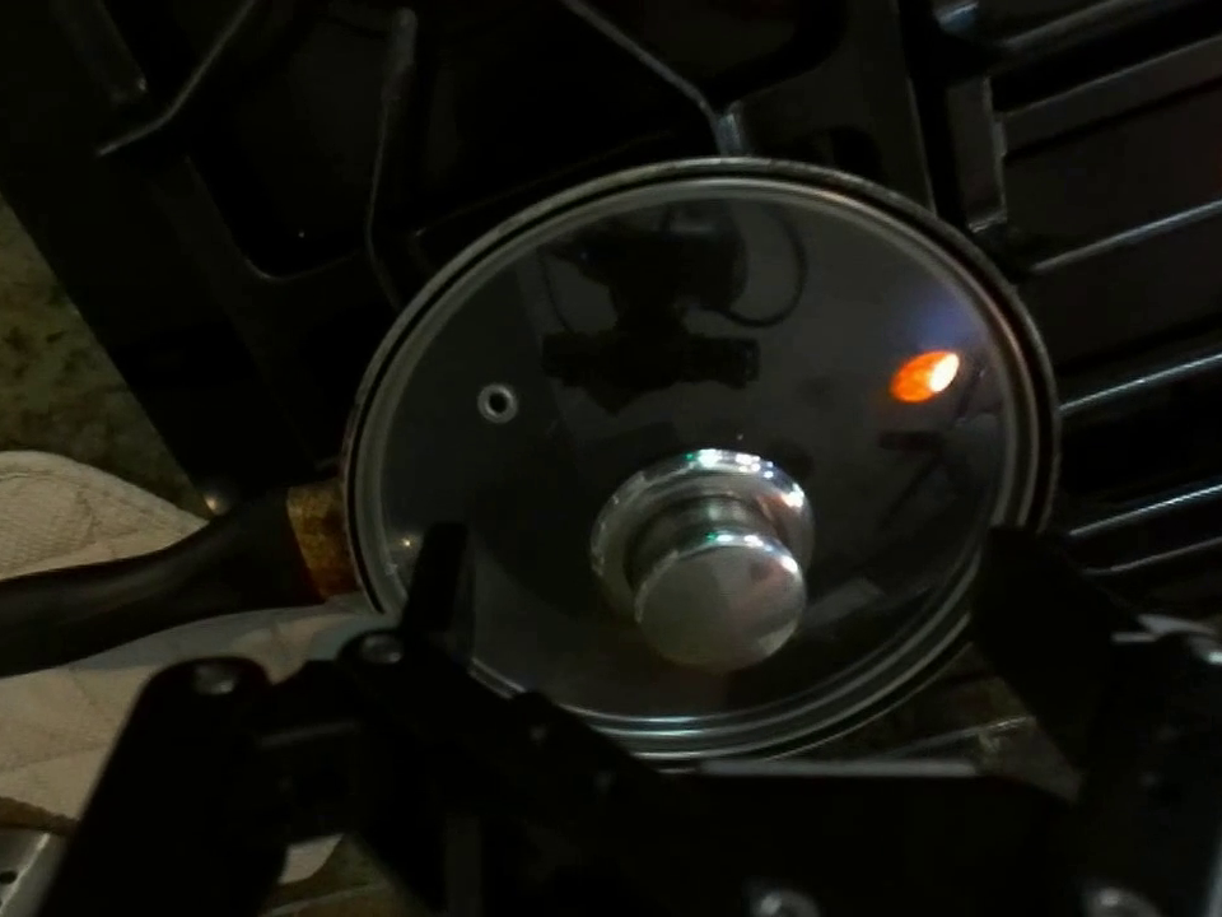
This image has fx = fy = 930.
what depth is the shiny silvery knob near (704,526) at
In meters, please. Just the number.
0.233
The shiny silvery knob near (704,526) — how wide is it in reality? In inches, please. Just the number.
2.2
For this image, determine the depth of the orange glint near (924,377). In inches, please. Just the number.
9.8
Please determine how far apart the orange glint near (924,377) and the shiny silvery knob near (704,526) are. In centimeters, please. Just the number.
7.4
